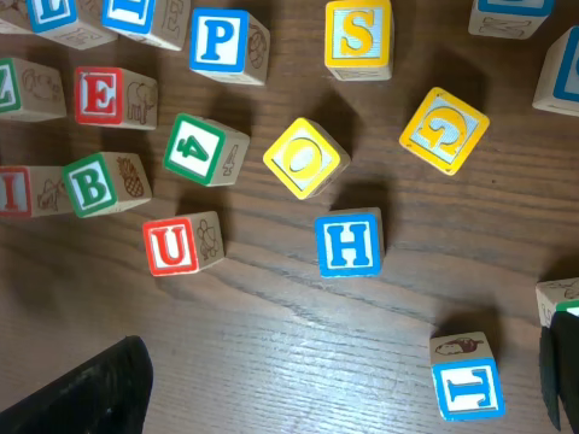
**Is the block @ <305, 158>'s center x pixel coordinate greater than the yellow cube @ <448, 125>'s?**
no

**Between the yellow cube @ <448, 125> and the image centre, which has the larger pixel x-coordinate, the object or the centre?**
the object

